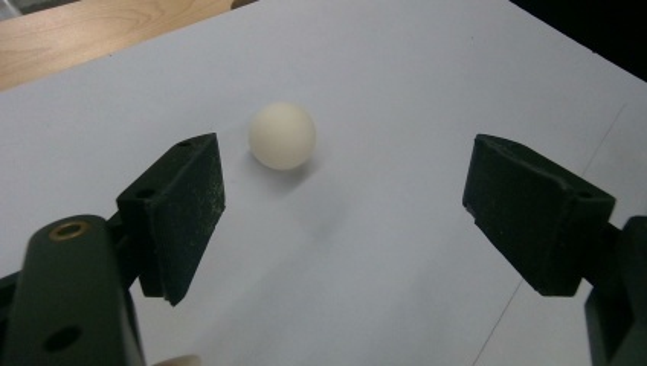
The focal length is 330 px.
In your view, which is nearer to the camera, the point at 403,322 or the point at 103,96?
the point at 403,322

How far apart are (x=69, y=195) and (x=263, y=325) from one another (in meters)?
0.125

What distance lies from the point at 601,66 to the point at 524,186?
1.268 ft

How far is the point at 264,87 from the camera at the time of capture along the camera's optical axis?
9.57 inches

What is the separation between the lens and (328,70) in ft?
0.870

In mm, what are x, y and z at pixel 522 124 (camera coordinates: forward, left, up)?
(277, -167, 49)

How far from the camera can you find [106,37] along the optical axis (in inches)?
10.79

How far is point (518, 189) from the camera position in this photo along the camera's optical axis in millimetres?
85

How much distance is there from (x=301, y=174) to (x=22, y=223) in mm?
146

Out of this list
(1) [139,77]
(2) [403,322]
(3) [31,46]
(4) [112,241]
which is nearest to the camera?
(4) [112,241]

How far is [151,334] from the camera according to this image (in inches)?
5.87

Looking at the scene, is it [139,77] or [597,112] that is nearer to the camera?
[139,77]

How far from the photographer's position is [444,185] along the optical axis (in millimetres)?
226

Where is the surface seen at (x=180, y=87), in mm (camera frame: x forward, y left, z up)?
(229, 99, 66)

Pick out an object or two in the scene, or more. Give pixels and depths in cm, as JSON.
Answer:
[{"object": "ball", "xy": [283, 136], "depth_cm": 18.2}]

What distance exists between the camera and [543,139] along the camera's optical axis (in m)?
0.271

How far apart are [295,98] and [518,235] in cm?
18.8

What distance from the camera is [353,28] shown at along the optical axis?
30.3 centimetres
